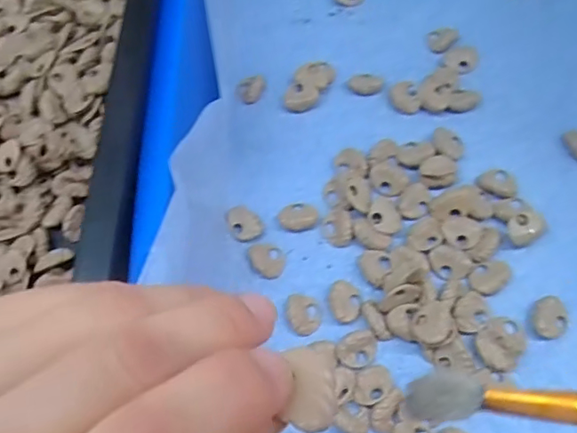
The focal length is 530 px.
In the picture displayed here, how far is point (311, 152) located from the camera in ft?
1.112

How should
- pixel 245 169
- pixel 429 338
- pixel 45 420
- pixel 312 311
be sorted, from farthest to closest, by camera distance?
pixel 245 169, pixel 312 311, pixel 429 338, pixel 45 420

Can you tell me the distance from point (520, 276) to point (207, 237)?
17.9 cm

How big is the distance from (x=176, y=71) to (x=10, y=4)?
0.163 meters

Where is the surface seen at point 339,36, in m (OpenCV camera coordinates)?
(0.036, -0.128, 0.377)

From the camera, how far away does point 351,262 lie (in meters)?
0.310

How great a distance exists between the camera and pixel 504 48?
35.8cm

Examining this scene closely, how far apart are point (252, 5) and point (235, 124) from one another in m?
0.102

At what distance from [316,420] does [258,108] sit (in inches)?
10.53

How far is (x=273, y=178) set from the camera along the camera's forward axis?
33.3cm

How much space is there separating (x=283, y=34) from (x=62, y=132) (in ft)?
0.538

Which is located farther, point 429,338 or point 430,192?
point 430,192

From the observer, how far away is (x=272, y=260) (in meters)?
0.315

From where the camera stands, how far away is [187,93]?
29.4cm

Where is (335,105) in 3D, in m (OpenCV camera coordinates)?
(0.031, -0.074, 0.353)

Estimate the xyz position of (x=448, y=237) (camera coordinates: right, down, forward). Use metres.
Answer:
(0.093, 0.012, 0.307)

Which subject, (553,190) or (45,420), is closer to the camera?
(45,420)

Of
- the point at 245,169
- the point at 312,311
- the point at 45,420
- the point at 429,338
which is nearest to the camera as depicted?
the point at 45,420

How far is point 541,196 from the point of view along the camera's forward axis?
31.4 centimetres

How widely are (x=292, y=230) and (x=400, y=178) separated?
0.073 meters

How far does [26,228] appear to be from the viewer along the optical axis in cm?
32.9

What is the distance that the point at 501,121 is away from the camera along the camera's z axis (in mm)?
334
